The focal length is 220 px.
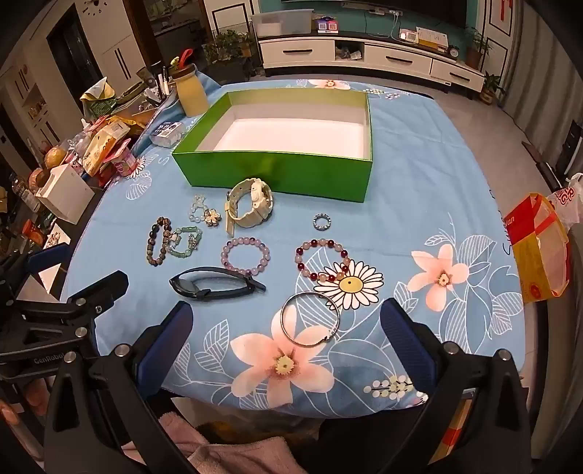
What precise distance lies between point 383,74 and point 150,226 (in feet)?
6.745

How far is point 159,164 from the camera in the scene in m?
0.398

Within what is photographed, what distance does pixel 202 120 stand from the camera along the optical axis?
0.330m

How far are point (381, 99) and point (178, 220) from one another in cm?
52.1

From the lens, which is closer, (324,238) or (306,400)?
(306,400)

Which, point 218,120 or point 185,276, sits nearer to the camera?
point 185,276

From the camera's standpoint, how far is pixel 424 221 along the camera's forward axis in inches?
10.37

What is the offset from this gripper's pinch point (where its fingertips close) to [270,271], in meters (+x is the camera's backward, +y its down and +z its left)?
(-0.127, 0.002, 0.022)

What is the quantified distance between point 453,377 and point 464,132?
1752 mm

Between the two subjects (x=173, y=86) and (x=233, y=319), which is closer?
(x=233, y=319)

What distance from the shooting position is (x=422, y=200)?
281 mm

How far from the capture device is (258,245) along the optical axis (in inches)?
10.67

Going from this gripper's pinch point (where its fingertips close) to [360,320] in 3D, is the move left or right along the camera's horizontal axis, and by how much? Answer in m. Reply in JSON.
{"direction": "right", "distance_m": 0.075}

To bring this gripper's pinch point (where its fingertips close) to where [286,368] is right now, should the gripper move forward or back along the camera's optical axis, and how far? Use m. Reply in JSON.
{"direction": "forward", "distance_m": 0.070}

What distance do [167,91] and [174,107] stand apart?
0.217 ft

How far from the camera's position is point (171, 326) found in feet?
0.273

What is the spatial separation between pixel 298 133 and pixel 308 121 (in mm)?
46

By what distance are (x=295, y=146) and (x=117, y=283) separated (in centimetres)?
33.1

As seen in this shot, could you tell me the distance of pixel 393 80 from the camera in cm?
145.4

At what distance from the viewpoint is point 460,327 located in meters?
0.188

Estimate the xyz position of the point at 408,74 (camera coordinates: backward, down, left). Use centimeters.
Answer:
(-132.1, -138.2, -102.4)

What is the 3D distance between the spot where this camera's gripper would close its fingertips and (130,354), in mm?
92

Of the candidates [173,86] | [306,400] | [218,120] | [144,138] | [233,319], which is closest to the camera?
[306,400]

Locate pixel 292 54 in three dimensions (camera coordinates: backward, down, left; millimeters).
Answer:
(-1380, -1483, -35)

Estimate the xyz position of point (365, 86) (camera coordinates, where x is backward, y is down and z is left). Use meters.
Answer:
(-0.478, -0.407, -0.208)

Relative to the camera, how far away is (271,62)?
1469 millimetres

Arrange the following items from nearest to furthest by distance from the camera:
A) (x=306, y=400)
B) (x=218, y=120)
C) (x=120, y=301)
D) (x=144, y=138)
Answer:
1. (x=306, y=400)
2. (x=120, y=301)
3. (x=218, y=120)
4. (x=144, y=138)
